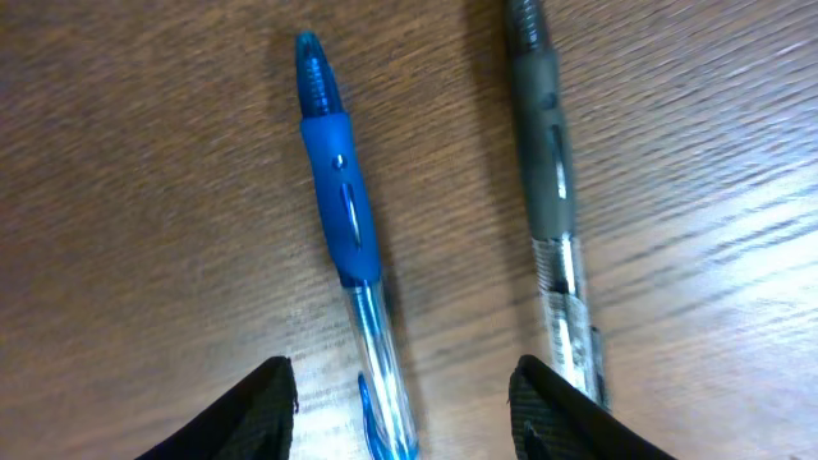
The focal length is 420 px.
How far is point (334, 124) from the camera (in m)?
0.088
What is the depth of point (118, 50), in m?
0.095
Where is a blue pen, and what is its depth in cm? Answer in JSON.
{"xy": [345, 211], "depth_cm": 9.5}
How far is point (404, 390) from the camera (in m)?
0.120
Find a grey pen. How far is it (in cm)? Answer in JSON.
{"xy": [543, 142], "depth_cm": 8.9}
